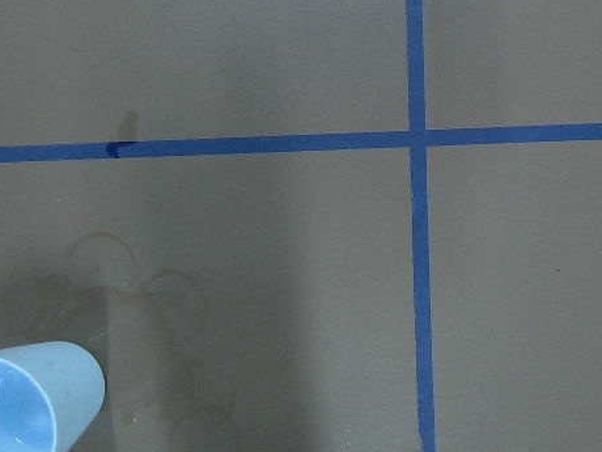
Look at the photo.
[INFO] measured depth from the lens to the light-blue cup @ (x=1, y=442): 363 millimeters
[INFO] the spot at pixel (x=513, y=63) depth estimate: 358 millimeters
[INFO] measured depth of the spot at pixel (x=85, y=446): 392 millimeters
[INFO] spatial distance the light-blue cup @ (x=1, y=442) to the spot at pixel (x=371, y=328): 224 millimeters
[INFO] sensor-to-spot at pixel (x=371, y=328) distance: 372 millimeters
